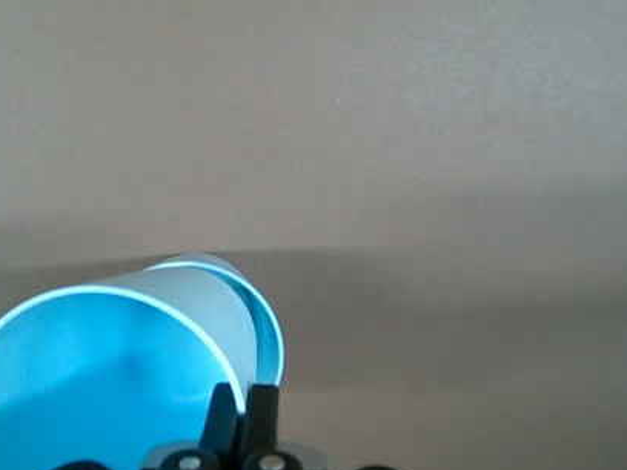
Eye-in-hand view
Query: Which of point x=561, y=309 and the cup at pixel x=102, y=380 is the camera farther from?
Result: point x=561, y=309
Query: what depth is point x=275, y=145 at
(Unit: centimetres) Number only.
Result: 30.2
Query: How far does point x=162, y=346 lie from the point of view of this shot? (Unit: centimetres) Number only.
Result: 23.2
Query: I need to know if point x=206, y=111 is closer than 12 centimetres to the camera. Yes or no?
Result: no
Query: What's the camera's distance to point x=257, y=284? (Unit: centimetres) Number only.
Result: 31.0
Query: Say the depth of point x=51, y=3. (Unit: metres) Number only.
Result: 0.279
